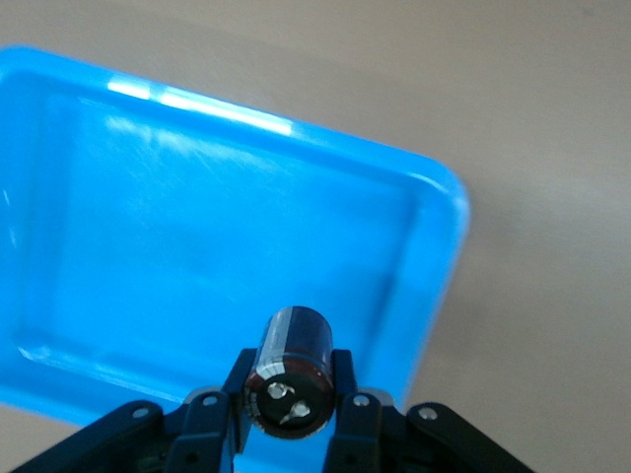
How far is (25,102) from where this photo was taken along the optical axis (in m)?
0.265

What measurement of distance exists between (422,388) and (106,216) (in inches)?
11.02

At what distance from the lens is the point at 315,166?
0.272 meters

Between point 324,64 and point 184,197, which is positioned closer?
point 324,64

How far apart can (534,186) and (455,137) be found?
0.066 metres

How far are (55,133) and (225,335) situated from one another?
7.75 inches

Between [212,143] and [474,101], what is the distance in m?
0.185

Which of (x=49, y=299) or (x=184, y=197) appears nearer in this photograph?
(x=184, y=197)

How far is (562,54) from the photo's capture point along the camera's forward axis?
0.820 feet

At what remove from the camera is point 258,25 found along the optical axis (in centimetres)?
25.7

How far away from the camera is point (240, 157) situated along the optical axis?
27.5 cm

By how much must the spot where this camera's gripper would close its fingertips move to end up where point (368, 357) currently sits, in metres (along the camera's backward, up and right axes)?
(-0.134, -0.029, 0.049)

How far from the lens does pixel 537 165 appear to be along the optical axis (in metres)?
0.264

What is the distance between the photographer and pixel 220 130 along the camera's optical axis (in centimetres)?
26.4

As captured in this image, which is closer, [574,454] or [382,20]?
[382,20]

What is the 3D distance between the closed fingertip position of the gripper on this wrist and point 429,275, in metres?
0.136

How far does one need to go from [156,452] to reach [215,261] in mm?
194

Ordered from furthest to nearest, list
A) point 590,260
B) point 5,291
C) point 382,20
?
point 5,291 → point 590,260 → point 382,20

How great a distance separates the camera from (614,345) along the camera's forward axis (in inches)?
11.26

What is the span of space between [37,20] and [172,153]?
0.127 meters

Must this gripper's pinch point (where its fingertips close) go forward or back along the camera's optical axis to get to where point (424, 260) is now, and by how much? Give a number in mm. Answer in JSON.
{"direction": "forward", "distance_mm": 100}

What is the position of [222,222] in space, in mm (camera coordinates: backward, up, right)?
(-285, 14, -72)

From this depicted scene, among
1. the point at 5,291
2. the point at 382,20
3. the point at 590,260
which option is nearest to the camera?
the point at 382,20

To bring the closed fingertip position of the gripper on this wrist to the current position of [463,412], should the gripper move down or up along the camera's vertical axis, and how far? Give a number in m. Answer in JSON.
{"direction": "down", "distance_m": 0.076}

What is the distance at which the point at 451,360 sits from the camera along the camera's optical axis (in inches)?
11.67

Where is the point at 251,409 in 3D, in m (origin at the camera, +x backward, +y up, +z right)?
(-0.122, -0.054, -0.021)

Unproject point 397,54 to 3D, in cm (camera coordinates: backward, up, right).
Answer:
(-25.6, 12.5, 5.3)
